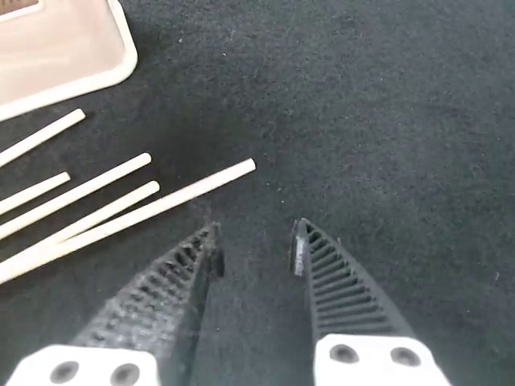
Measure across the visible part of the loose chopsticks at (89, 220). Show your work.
Physical span ≈ 6.0 cm
Edge pixels: (47, 243), (158, 184)
Span in pixels = √((158 - 47)² + (243 - 184)²) = 126 px
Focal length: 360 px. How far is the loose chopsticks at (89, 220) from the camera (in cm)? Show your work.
Depth = focal length · physical span / span in pixels = 360 · 6.0 / 126 = 17.1 cm
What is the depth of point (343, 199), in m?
0.182
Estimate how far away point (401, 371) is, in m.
0.073
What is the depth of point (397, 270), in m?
0.169
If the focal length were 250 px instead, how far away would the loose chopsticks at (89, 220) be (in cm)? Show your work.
Depth = focal length · physical span / span in pixels = 250 · 6.0 / 126 = 11.9 cm
